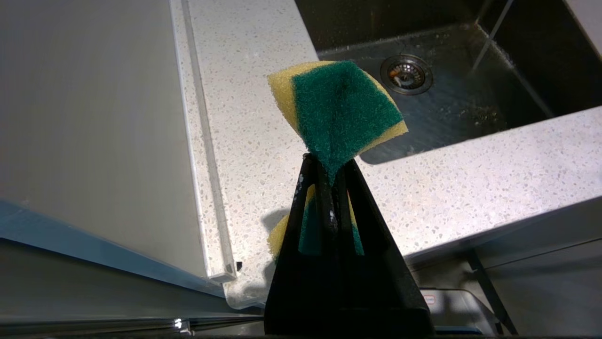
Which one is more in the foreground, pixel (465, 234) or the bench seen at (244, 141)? pixel (465, 234)
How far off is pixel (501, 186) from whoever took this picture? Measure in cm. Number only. 32.1
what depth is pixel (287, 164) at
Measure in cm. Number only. 33.5
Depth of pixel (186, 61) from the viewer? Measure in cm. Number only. 34.9
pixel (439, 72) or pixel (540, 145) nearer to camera pixel (540, 145)
